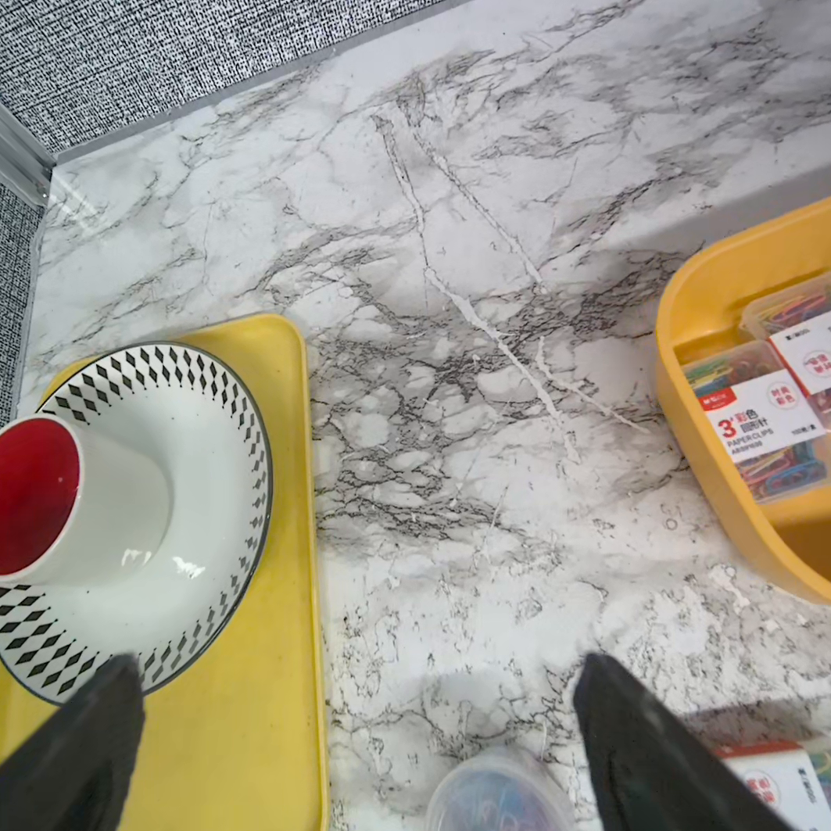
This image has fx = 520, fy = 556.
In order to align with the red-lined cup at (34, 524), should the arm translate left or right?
left
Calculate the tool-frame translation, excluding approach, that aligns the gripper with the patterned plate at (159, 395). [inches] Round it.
5 to the left and 3 down
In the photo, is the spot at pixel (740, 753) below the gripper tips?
yes
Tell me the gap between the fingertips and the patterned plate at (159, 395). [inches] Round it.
12
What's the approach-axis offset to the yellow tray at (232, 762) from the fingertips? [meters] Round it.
0.10
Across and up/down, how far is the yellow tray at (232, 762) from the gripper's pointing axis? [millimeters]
63 to the left and 206 down
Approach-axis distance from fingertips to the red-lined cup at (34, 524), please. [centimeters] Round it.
18
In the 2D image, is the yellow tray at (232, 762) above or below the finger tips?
below
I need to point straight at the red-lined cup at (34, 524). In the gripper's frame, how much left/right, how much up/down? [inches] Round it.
7 to the left and 5 down
